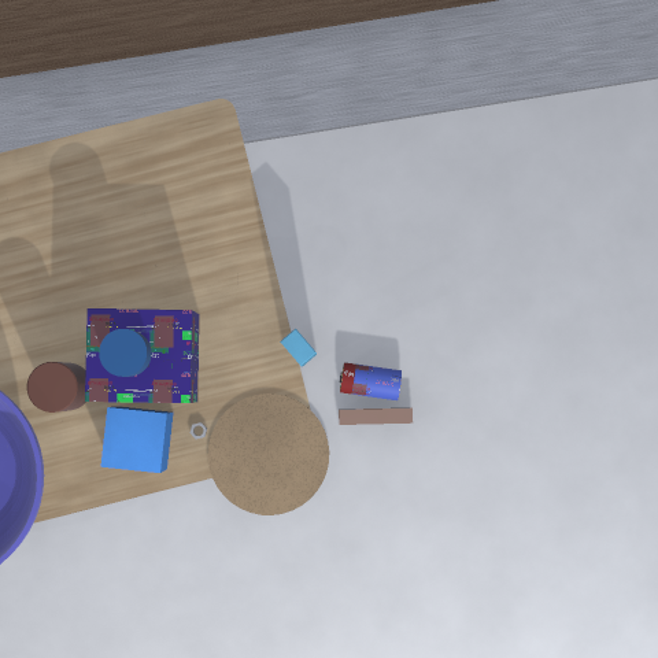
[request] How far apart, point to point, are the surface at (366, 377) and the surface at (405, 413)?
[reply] 4 centimetres
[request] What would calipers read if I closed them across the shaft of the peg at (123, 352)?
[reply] 4 centimetres
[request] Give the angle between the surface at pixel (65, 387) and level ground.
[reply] 0 degrees
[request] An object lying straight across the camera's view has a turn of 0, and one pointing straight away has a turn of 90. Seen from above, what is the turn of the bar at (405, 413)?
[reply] 1 degree
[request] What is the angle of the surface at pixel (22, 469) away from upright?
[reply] 37 degrees
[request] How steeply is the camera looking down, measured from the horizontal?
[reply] 88 degrees
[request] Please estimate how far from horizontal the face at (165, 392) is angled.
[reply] 0 degrees
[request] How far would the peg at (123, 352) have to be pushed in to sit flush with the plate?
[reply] 3 centimetres
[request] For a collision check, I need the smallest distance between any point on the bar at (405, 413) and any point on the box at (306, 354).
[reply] 5 centimetres
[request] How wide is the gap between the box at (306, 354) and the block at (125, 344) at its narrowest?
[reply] 7 centimetres
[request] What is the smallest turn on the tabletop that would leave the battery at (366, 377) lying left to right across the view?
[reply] 8 degrees
